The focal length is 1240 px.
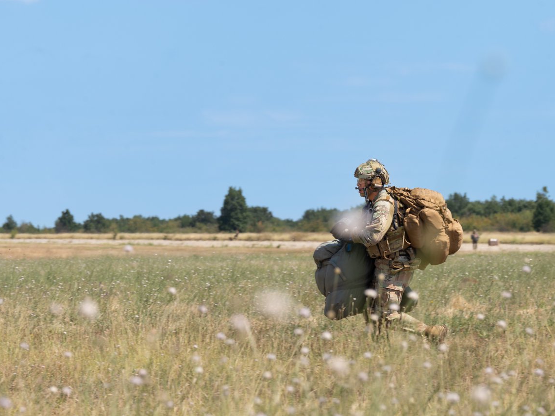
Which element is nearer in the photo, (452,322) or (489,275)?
(452,322)

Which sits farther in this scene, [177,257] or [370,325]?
[177,257]

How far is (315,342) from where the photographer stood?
12376mm

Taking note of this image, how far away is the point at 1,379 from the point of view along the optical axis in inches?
398

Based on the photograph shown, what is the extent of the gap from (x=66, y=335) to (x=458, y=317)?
4.44 metres

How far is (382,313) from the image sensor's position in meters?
11.9

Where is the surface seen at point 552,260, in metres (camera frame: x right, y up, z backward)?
(7.81, -1.50, -35.12)

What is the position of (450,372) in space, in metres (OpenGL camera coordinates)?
(1.39, -1.32, -9.96)

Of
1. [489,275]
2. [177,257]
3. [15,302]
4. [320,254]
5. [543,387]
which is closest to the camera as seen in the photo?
[543,387]

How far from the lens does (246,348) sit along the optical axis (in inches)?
468

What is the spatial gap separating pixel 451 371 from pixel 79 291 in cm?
918

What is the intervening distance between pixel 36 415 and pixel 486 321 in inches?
278

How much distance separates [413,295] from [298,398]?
1.16m

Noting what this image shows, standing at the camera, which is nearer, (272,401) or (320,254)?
(272,401)

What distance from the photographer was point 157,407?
822 cm

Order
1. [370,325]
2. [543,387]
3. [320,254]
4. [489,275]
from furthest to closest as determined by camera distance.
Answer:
[489,275] → [320,254] → [370,325] → [543,387]

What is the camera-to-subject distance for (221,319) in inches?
563

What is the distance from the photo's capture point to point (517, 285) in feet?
65.8

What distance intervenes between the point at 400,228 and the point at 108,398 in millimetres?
3859

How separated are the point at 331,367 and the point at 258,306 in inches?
303

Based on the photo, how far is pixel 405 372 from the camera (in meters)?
9.32

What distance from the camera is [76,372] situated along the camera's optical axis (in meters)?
10.5

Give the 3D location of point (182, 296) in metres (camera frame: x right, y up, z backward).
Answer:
(-1.32, -1.23, -17.18)
